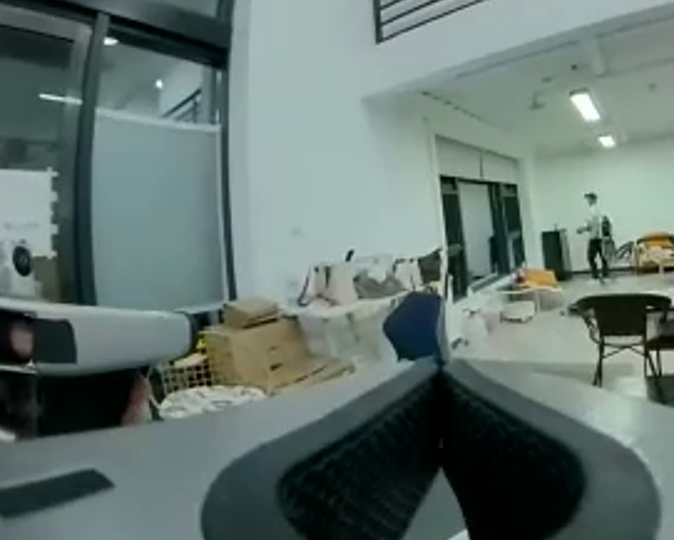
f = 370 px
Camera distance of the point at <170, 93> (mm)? I'd say 2443 mm.
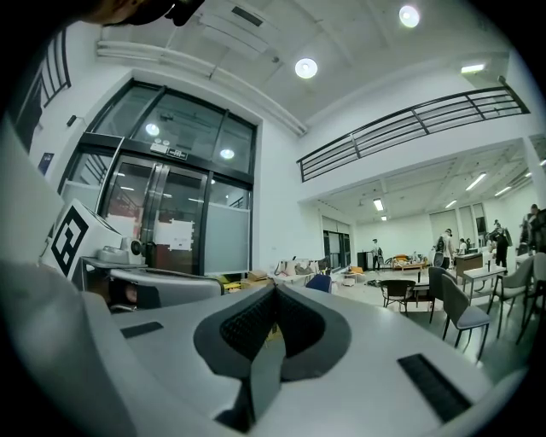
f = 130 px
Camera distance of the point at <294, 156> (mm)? I'd say 3682 mm.
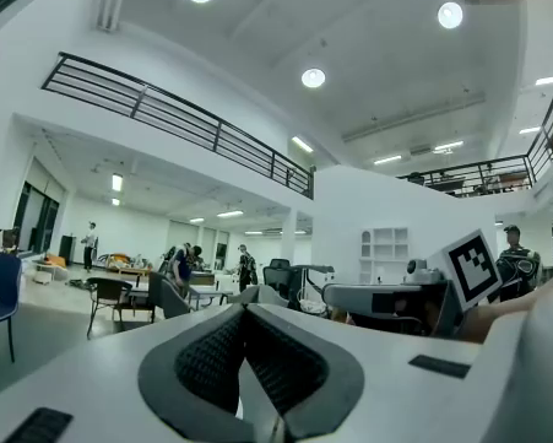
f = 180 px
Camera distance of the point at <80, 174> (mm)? I'd say 3266 mm.
